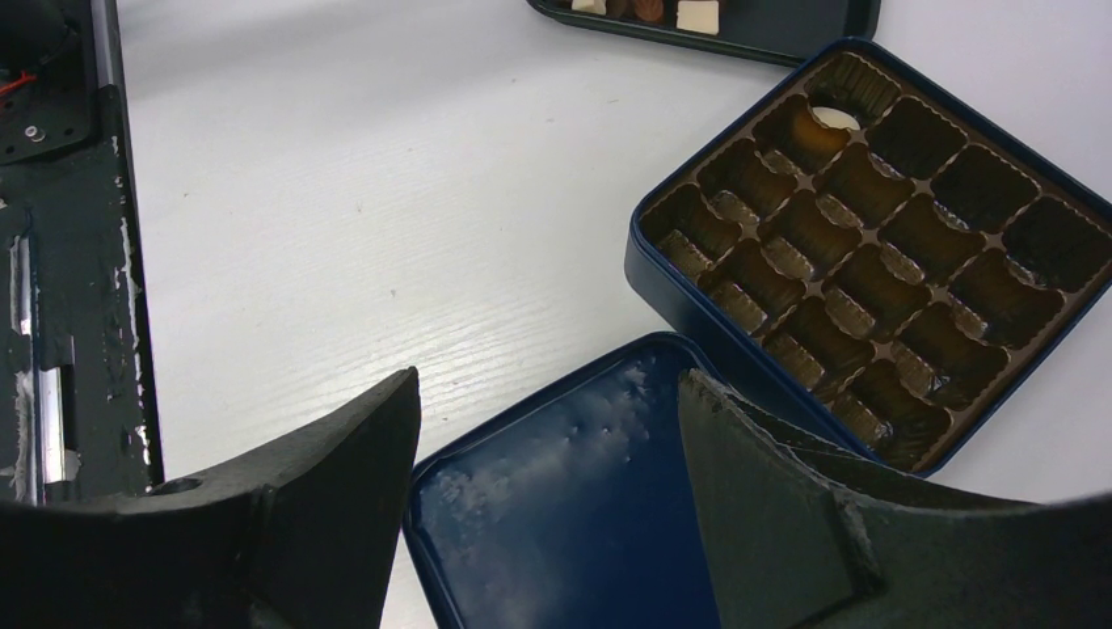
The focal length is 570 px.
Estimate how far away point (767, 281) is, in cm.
29.4
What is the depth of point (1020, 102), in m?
0.362
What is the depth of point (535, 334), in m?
0.331
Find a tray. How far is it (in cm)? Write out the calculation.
Position in the image: (873, 258)
Edge pixels: (734, 123), (1018, 383)
Span in the image = √((1018 - 734)² + (383 - 123)²) = 385 px
True span ≈ 18.4 cm
Depth = focal length · true span / span in the image = 570 · 18.4 / 385 = 27.2 cm
